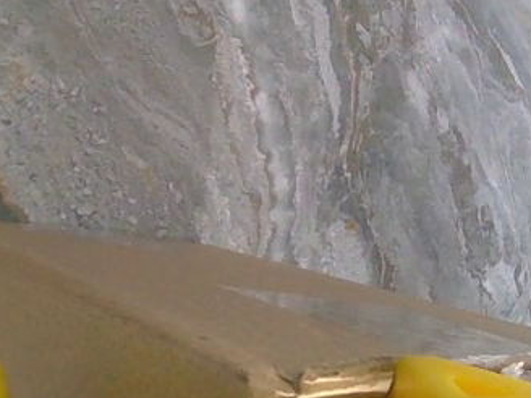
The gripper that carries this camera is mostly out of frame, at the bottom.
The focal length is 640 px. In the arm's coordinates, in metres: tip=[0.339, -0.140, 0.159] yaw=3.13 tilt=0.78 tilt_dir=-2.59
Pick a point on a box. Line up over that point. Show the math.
Box: at (114, 364)
Where the gripper would land: (195, 393)
Error right in the image ≈ -0.006 m
Error up in the image ≈ 0.002 m
Image right, in the arm's axes = (cos(yaw), sin(yaw)) = (cos(3.13), sin(3.13)) = (-1.000, 0.012)
Image up, in the arm's axes = (-sin(yaw), cos(yaw)) = (-0.012, -1.000)
Move = error right * image right + error up * image up = -0.006 * (-1.000, 0.012) + 0.002 * (-0.012, -1.000) = (0.006, -0.002) m
Goal = tip + move = (0.339, -0.140) + (0.006, -0.002) = (0.345, -0.142) m
Distance to move = sqrt(0.006^2 + (-0.002)^2) = 0.006 m
Lined up before the move (within 0.02 m)? 0.006 < 0.02, so yes
